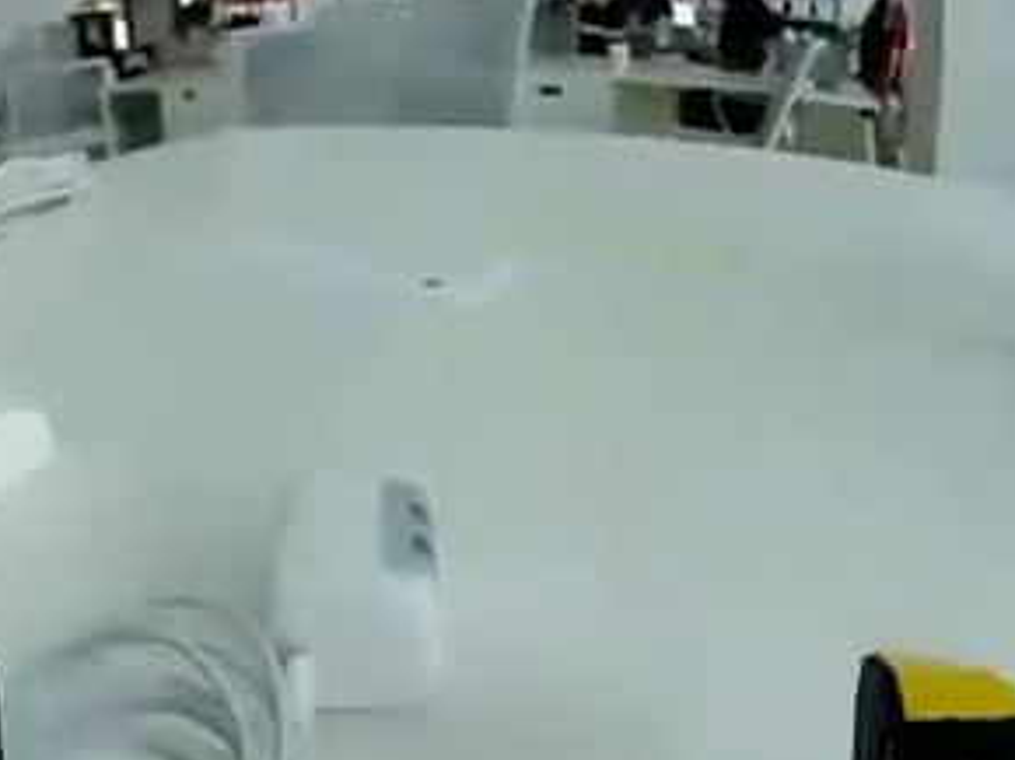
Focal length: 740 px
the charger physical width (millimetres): 32
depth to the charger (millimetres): 133
